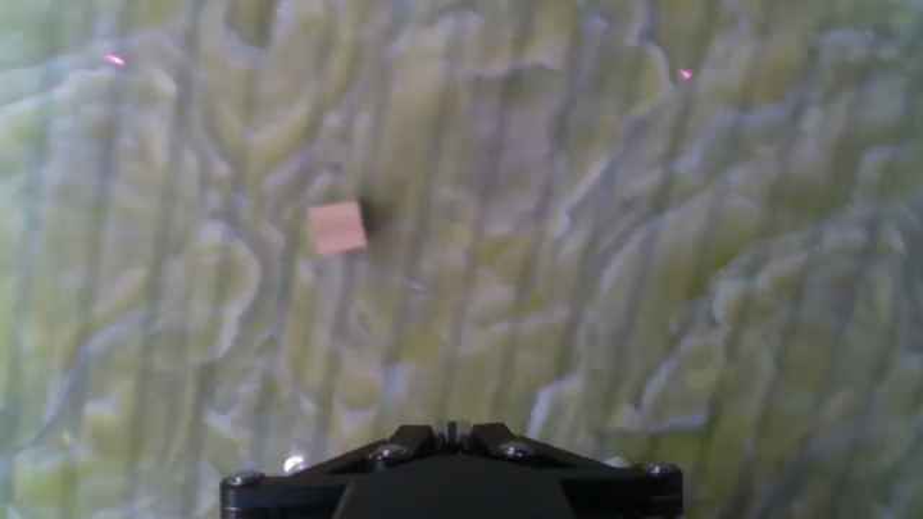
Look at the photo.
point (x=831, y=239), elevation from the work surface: 0.0 inches.
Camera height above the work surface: 16.5 inches.
